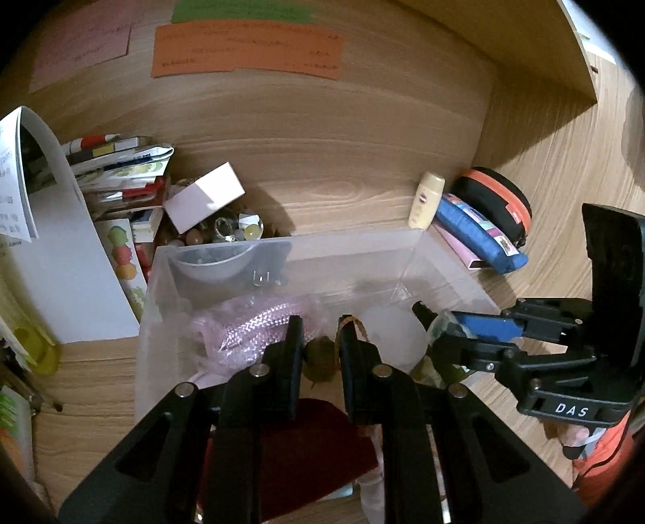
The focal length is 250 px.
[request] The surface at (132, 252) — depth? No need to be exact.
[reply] 6 inches
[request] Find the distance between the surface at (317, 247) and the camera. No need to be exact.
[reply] 9 inches
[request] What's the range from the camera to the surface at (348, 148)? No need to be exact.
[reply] 12 inches
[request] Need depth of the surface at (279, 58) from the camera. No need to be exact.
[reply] 8 inches
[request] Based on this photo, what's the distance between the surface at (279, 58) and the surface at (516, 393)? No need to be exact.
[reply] 13 inches
